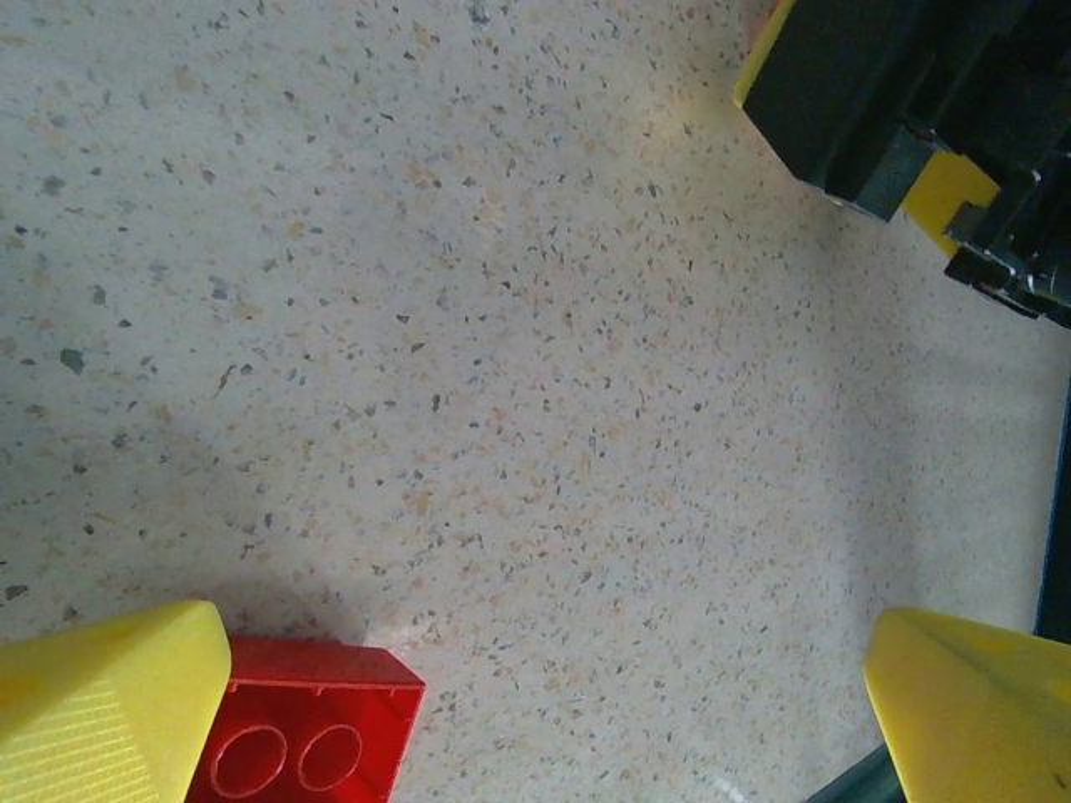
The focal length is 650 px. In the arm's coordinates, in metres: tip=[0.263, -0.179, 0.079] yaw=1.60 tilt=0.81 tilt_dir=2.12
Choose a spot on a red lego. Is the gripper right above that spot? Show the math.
Red lego: pixel (313, 720)
Spot straight below the gripper: (339, 530)
Gap right in the image ≈ -0.015 m
Gap up in the image ≈ -0.030 m
Image right, in the arm's axes = (cos(yaw), sin(yaw)) = (cos(1.60), sin(1.60)) = (-0.029, 1.000)
Image up, in the arm's axes = (-sin(yaw), cos(yaw)) = (-1.000, -0.029)
Move = gap right · image right + gap up · image up = -0.015 · (-0.029, 1.000) + (-0.030) · (-1.000, -0.029) = (0.030, -0.014) m
New position = tip + move = (0.263, -0.179) + (0.030, -0.014) = (0.293, -0.193) m
Distance to move = √(0.030² + (-0.014)²) = 0.033 m
Lined up (within 0.02 m)? 0.033 ≥ 0.02, so no
